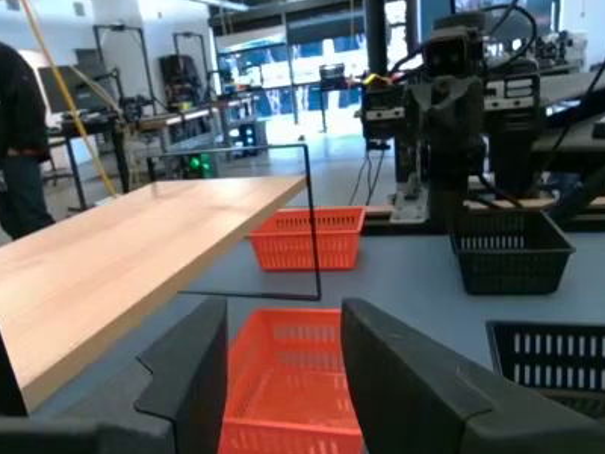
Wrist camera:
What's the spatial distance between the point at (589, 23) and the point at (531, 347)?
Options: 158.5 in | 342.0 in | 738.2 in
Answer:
158.5 in
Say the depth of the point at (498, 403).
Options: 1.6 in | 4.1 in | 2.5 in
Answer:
2.5 in
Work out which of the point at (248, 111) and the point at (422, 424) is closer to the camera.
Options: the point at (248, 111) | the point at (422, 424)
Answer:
the point at (422, 424)
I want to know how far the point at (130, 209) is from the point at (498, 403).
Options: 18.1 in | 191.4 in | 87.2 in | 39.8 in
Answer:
18.1 in
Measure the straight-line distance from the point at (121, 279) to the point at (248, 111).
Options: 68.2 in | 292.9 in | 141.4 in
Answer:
141.4 in
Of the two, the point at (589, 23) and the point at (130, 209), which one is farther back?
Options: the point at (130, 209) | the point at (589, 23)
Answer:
the point at (589, 23)
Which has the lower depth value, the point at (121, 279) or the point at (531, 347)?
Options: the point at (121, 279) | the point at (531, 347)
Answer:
the point at (121, 279)
